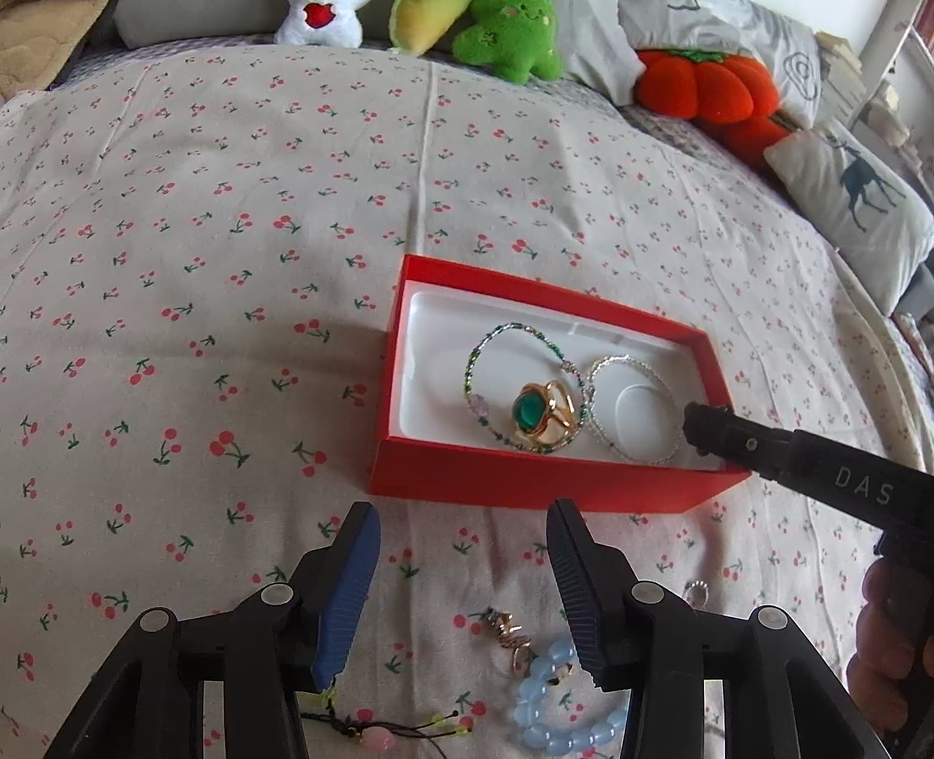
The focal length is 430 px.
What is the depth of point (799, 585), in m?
0.207
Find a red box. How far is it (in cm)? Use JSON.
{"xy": [423, 470], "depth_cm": 15.6}
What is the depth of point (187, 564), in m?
0.135
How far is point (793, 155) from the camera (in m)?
0.541
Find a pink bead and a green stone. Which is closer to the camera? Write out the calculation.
Pink bead: at (374, 739), depth ~ 12.2 cm
Green stone: at (530, 407), depth ~ 16.8 cm
Comparison: 12.2 < 16.8
Closer to the camera: pink bead
